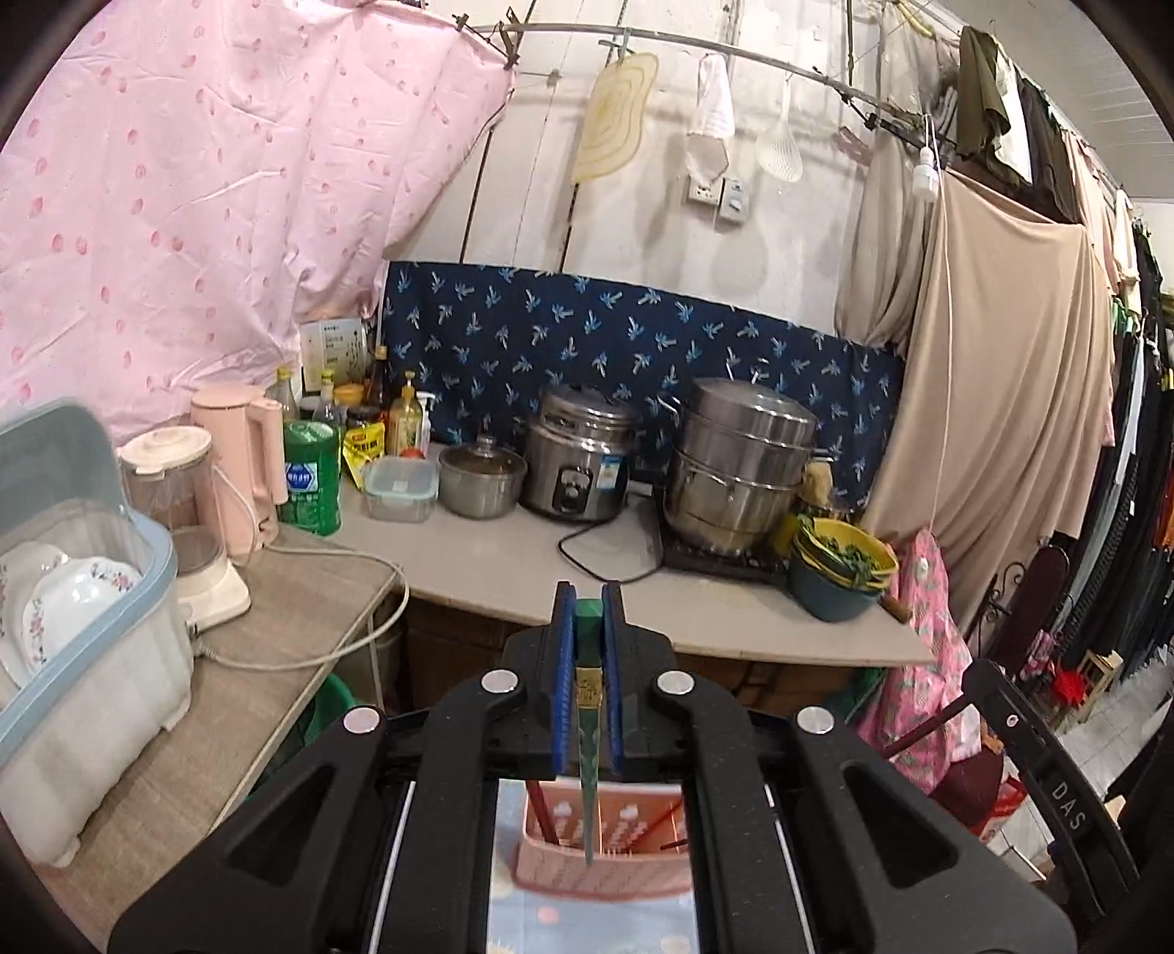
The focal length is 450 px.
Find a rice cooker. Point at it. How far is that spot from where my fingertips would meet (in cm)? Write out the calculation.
Where the fingertips would meet: at (587, 593), depth ~ 13.1 cm
Rice cooker: at (580, 456), depth ~ 90.8 cm
Ahead = object depth - fingertip depth = 90.8 - 13.1 = 77.7 cm
Right of the fingertips ~ -1.7 cm
Down from the fingertips ~ -7.5 cm
Total distance = sqrt(ahead**2 + right**2 + down**2) = sqrt(77.7**2 + (-1.7)**2 + (-7.5)**2) = 78.1 cm
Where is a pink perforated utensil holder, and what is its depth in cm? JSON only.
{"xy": [624, 859], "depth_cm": 24.4}
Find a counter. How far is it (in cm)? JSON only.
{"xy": [513, 566], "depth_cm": 78.8}
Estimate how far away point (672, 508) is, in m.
0.924
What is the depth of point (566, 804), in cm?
30.8
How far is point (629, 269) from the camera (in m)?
1.134
